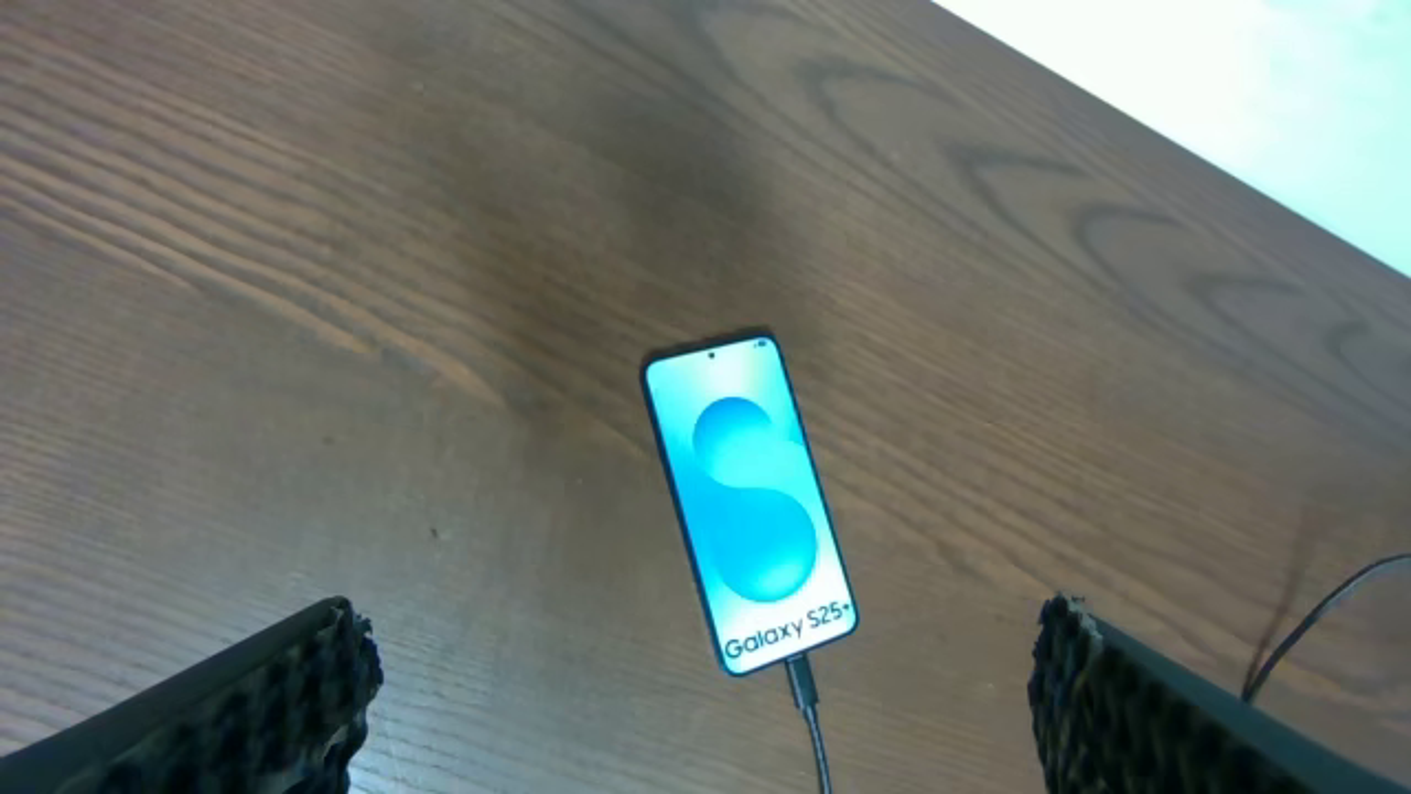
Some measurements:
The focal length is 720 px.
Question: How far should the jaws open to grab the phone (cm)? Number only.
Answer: 7.5

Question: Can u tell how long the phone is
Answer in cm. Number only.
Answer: 16.0

